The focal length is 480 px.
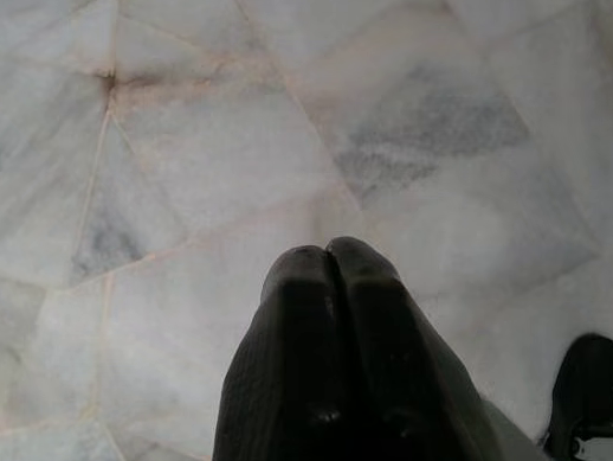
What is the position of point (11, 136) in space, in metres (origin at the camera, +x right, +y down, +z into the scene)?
(-0.439, -0.139, 0.696)

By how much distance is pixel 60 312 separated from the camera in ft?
2.224

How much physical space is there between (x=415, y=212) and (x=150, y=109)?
406 millimetres

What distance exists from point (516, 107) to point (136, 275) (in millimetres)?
581

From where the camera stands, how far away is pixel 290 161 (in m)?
0.678

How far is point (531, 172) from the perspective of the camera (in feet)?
2.177

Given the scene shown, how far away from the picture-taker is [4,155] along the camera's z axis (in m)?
0.695

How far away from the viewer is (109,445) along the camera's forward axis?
26.16 inches

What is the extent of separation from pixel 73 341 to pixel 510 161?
0.663m

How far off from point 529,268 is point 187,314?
47.3 centimetres

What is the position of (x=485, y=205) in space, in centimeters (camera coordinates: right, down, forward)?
(24.5, -3.4, 66.4)

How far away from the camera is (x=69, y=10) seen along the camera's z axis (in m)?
0.702

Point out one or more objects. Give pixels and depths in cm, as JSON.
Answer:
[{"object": "tiled floor", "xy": [204, 125], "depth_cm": 68.5}]

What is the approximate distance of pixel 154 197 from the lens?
2.236ft

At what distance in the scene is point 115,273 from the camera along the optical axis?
67.8 cm
